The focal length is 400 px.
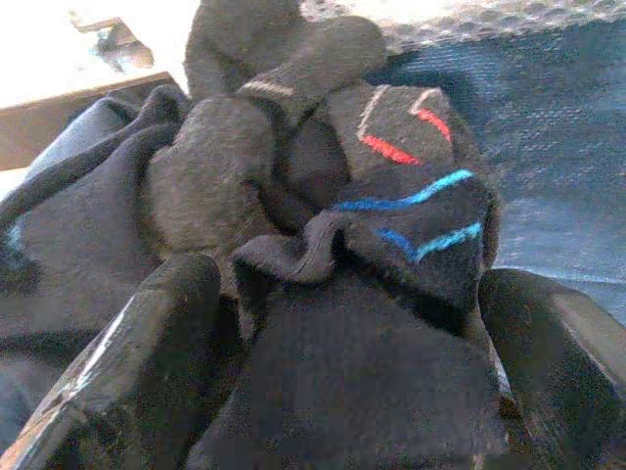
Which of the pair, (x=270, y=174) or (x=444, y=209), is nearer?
(x=444, y=209)

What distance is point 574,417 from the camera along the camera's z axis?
0.212ft

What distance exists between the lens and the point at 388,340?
0.08m

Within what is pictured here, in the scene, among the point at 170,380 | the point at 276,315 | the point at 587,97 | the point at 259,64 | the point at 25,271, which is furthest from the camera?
the point at 587,97

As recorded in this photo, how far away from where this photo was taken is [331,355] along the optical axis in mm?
81

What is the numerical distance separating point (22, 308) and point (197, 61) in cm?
9.8

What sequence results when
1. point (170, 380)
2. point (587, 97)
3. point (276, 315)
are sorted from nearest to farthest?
point (170, 380) < point (276, 315) < point (587, 97)

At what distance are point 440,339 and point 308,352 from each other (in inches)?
1.08

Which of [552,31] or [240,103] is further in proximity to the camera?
[552,31]

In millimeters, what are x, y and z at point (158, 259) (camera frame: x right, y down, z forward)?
(-47, 9, 118)

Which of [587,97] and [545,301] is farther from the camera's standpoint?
[587,97]

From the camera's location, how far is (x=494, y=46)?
6.18 inches

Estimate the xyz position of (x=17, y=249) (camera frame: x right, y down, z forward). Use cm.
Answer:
(-8.7, 0.6, 11.4)

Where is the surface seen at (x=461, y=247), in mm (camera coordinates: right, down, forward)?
(36, 4, 101)

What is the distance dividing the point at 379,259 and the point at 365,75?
92 millimetres

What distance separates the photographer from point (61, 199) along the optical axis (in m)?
0.12

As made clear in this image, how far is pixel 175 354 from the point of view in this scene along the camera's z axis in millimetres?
71

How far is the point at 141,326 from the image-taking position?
65 millimetres

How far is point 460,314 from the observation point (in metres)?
0.10

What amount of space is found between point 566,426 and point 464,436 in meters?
0.02

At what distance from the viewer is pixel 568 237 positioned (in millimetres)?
271

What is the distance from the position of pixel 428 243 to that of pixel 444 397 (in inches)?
1.44

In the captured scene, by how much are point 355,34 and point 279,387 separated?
12.1cm
